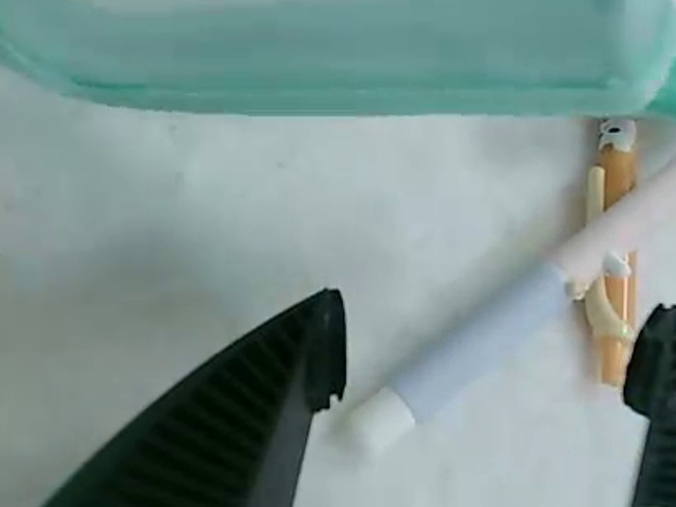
Point (306, 182) appears at a camera distance of 7.6 inches.
In this image, the depth of the white pen @ (514, 307) is roughly 7.2 inches.
Looking through the camera, the orange pencil @ (619, 264) is about 7.2 inches away.
The picture puts point (415, 148) at a depth of 7.9 inches.
By my estimate, point (624, 350) is 7.4 inches from the camera.
In this image, the depth of point (560, 271) is roughly 7.2 inches.
